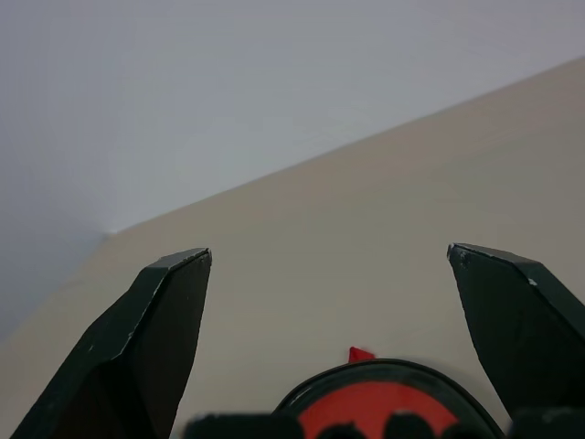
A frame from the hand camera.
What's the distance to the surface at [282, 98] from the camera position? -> The surface at [282, 98] sits about 62.0 cm away.
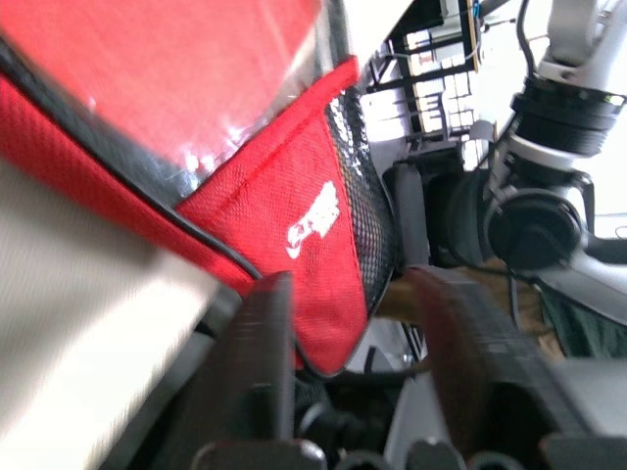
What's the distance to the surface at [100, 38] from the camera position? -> The surface at [100, 38] sits about 9.3 cm away.
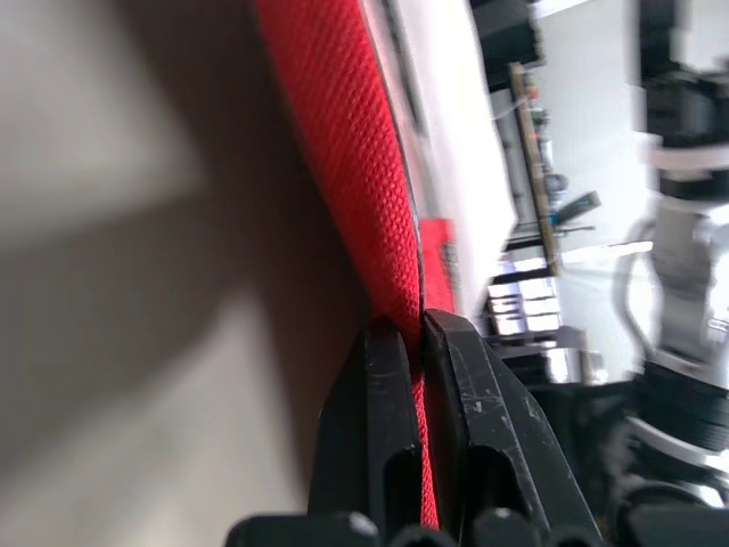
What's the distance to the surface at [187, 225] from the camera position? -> The surface at [187, 225] sits about 10.0 cm away.
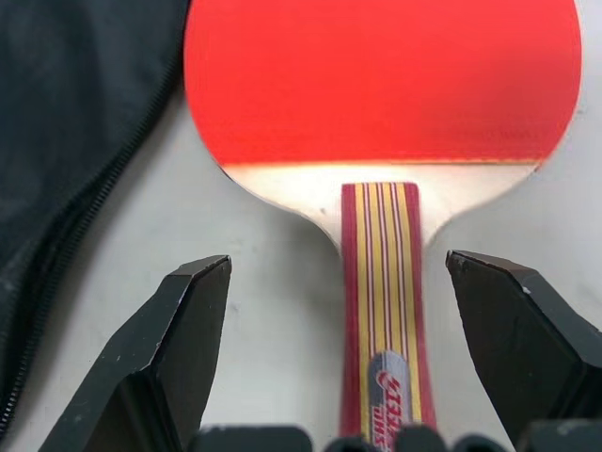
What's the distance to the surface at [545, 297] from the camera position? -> The surface at [545, 297] sits about 7.1 cm away.
